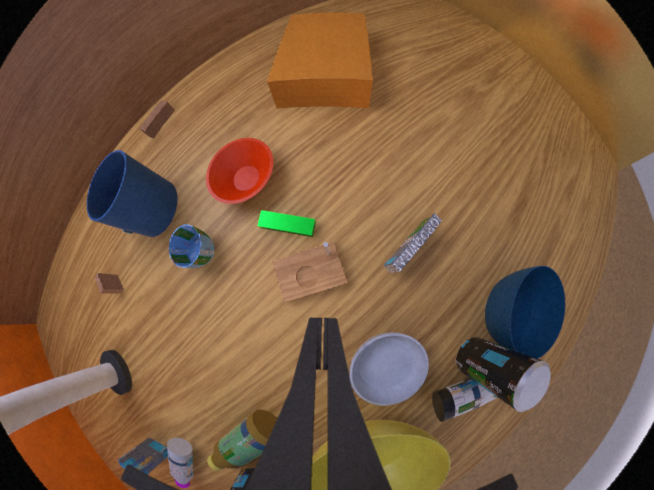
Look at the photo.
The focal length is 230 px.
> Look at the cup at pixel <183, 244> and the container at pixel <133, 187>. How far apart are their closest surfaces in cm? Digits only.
5
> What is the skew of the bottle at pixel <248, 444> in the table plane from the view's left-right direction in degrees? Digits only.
48
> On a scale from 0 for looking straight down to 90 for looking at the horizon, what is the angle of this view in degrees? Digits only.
9
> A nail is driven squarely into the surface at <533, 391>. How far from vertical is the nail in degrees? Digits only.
0
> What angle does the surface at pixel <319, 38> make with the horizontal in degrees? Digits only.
0
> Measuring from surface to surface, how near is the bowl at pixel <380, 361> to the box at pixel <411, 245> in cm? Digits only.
7
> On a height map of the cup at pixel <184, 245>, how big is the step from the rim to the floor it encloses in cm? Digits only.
4
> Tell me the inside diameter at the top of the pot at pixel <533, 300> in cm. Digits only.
12
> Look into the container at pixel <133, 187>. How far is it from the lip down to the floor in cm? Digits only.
11
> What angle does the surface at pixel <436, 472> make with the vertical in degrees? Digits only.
14
